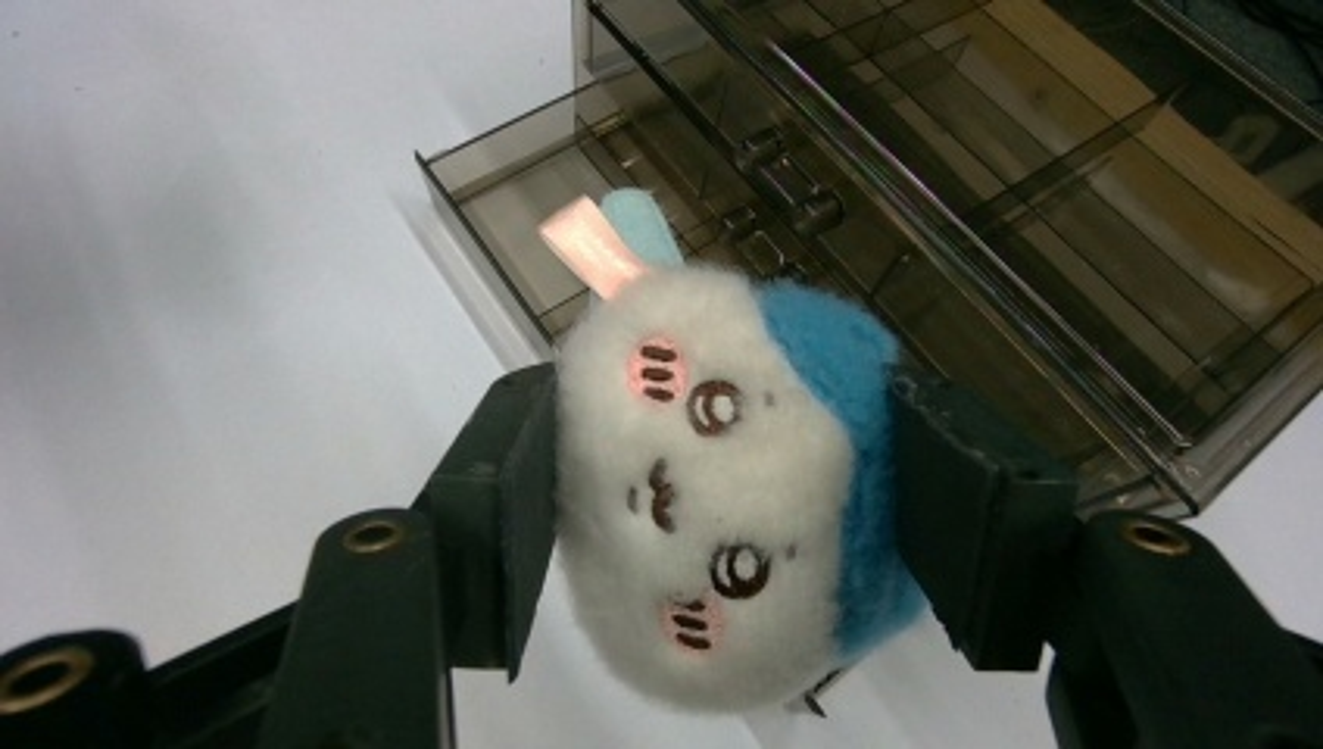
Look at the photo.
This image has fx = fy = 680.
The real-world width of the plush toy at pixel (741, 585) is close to 3.9 centimetres.
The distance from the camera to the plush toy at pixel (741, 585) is 7.4 centimetres.
